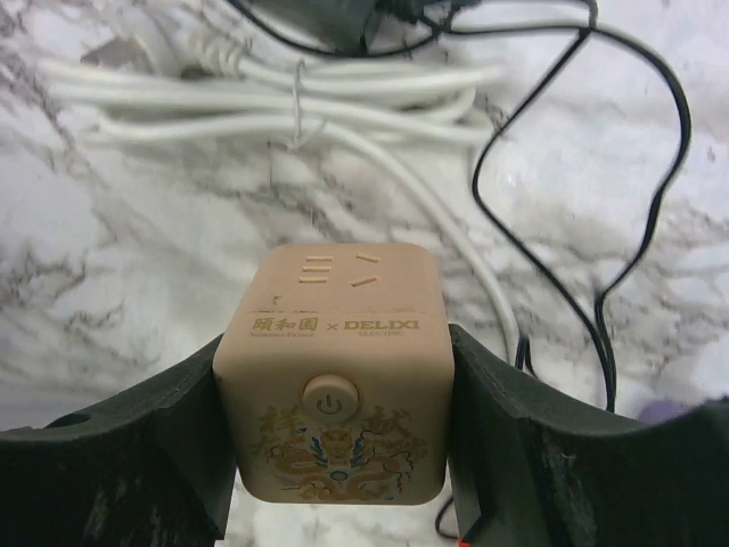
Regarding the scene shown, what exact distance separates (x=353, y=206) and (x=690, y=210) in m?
0.156

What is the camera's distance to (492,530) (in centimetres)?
8.8

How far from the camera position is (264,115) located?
0.200 metres

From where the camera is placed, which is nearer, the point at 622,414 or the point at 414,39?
the point at 414,39

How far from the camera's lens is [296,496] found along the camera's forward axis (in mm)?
120

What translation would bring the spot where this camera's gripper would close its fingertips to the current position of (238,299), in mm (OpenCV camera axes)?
(-59, -8, 74)

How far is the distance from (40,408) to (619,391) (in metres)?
0.311

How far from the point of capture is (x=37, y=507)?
0.053 meters

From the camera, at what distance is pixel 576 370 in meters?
0.225

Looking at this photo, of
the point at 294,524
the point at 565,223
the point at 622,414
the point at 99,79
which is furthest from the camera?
the point at 294,524

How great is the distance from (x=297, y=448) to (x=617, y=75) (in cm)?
19.8

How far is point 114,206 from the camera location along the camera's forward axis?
21.5cm

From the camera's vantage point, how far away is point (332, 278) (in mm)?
127

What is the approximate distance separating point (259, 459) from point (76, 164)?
7.02 inches

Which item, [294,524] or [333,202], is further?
[294,524]

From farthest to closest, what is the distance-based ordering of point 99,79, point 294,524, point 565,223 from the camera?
point 294,524, point 565,223, point 99,79

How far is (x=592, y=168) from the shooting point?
0.201 metres

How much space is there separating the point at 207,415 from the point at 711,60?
0.781 feet

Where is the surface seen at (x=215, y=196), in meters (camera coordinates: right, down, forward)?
(-0.072, -0.038, 0.212)

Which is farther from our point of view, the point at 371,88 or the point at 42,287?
the point at 42,287

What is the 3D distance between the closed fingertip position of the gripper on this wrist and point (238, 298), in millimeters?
95

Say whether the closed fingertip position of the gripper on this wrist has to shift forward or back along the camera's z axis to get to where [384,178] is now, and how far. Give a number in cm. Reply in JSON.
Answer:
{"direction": "forward", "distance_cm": 5.7}

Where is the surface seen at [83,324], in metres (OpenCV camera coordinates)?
(-0.148, 0.025, 0.231)

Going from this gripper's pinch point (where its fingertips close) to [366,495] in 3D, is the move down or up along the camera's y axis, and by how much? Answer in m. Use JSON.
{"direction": "down", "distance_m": 0.039}

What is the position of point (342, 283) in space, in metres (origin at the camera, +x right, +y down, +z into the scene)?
(-0.007, 0.002, 0.125)

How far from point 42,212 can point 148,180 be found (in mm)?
58

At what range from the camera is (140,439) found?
0.231 ft
